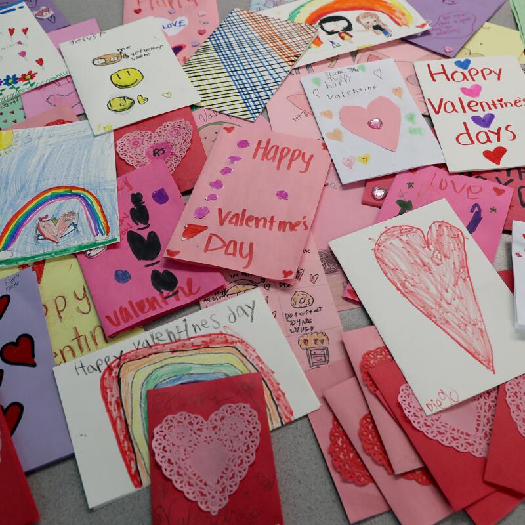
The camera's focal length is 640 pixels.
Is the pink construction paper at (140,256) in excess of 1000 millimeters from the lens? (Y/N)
N
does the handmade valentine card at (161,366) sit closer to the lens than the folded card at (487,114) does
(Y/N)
Y
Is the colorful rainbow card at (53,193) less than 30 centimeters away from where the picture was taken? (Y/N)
N
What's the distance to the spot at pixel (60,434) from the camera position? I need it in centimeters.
58 centimeters
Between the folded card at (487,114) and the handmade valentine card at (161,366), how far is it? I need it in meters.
0.47 meters
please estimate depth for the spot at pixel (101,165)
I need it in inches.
28 inches
